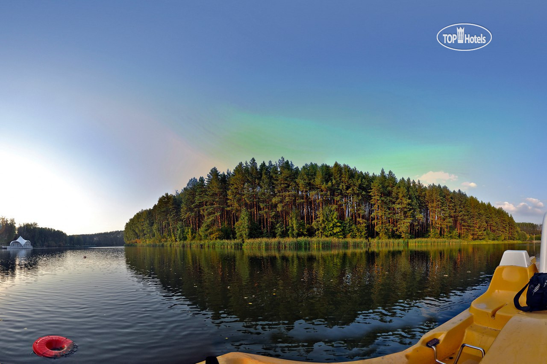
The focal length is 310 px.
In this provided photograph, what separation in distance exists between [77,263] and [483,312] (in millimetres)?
41851

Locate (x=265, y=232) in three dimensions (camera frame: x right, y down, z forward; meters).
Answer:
(-1.65, 10.59, 63.75)

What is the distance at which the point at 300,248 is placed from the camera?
158ft

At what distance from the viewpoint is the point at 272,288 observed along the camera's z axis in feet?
52.2

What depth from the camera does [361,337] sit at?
8758 mm

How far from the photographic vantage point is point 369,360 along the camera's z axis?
14.0ft

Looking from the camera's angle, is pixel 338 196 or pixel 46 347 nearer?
pixel 46 347

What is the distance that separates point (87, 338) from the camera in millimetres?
9430

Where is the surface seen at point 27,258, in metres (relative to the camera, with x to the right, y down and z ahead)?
(-40.16, 12.47, 49.91)

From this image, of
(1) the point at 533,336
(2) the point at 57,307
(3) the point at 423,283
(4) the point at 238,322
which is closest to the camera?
(1) the point at 533,336

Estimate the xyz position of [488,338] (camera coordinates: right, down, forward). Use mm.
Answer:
(3551, 2586, 5062)

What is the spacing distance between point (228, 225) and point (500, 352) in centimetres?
6794

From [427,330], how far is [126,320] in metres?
10.2

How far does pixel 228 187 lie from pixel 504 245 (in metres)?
64.2

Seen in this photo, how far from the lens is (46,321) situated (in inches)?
450

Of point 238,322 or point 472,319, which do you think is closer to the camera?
point 472,319

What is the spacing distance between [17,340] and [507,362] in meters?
12.5

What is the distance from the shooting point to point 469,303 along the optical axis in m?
12.6

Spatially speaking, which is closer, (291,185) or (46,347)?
(46,347)

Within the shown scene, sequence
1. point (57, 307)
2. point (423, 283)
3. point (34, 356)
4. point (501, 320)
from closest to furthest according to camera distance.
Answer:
point (501, 320)
point (34, 356)
point (57, 307)
point (423, 283)

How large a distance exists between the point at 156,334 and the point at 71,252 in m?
75.1

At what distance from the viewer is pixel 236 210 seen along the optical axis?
6694 cm

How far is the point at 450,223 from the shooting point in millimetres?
79500
